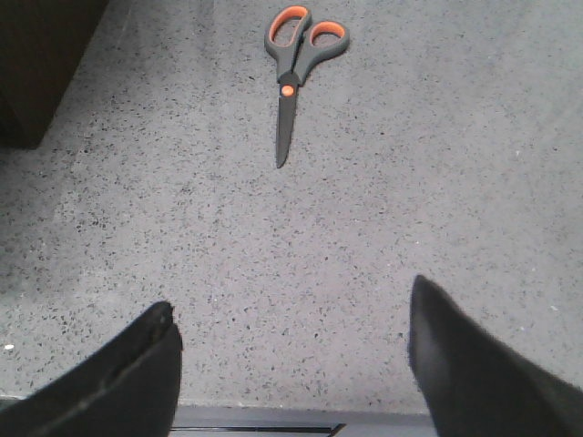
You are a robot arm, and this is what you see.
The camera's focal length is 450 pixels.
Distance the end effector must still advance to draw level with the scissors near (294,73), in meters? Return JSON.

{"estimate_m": 0.318}

